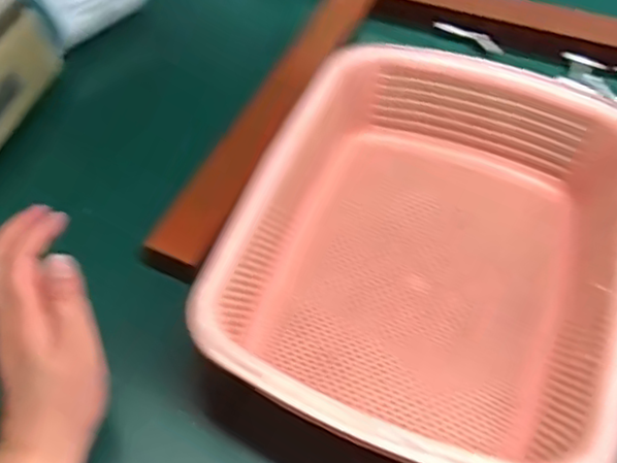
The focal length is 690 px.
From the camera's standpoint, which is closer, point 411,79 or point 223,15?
point 411,79

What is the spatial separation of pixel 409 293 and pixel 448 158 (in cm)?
10.9

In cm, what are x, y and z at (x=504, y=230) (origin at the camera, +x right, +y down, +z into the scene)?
(13.1, -0.1, 50.0)

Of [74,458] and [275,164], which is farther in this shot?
[275,164]

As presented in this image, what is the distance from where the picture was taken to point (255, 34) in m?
0.78

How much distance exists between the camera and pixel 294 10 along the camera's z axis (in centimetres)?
80.4

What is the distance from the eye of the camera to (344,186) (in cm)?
51.2

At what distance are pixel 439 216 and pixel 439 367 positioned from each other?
0.11 metres

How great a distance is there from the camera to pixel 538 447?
0.41m

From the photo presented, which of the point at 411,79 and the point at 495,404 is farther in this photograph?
the point at 411,79

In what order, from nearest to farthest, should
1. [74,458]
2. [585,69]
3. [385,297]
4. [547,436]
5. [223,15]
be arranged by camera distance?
[74,458]
[547,436]
[385,297]
[585,69]
[223,15]

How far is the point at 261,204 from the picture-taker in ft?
1.38

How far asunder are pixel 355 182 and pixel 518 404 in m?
0.18

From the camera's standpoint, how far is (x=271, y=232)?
48.2 centimetres

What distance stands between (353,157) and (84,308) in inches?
9.60

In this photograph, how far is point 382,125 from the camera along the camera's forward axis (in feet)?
1.72

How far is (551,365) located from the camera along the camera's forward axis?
445 mm

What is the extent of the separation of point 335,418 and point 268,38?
0.54 metres

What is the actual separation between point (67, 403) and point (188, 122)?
45.6 cm

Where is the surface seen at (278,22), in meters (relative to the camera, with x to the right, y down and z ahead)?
(-0.037, -0.243, 0.794)

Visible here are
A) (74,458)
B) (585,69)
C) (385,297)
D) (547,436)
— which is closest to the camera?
(74,458)

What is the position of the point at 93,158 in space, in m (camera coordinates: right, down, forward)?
(-0.220, -0.075, 0.678)

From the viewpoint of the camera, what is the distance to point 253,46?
2.554ft
